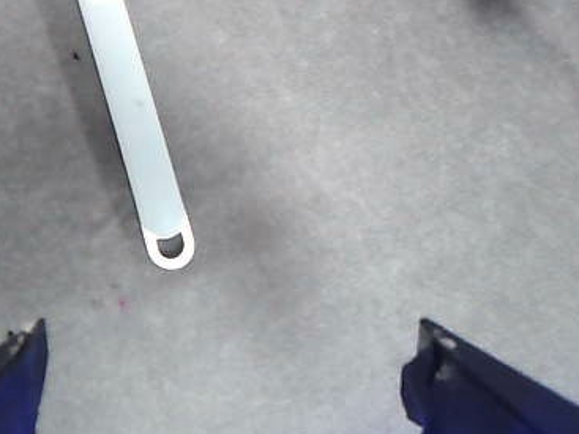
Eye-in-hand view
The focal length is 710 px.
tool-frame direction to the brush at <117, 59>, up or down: up
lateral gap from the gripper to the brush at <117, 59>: 4.7 cm to the left
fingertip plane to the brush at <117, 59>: 18.4 cm
